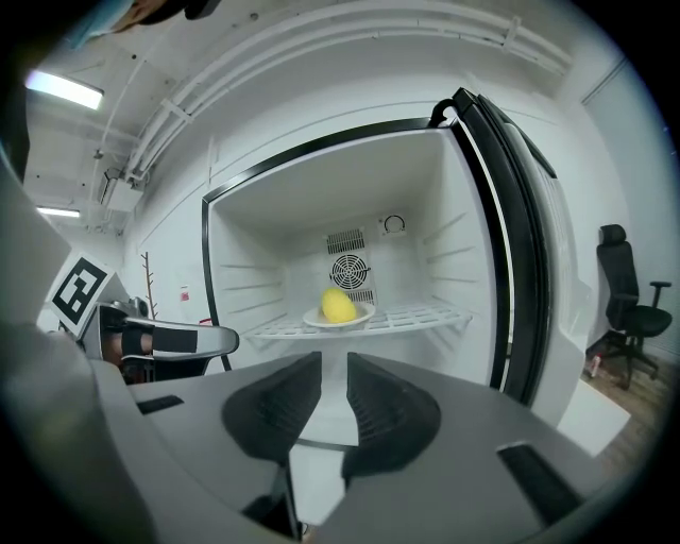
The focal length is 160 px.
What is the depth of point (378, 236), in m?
0.360
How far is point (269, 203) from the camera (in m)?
0.262
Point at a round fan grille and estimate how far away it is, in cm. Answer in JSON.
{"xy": [351, 271], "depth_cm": 37.2}
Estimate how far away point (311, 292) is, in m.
0.402
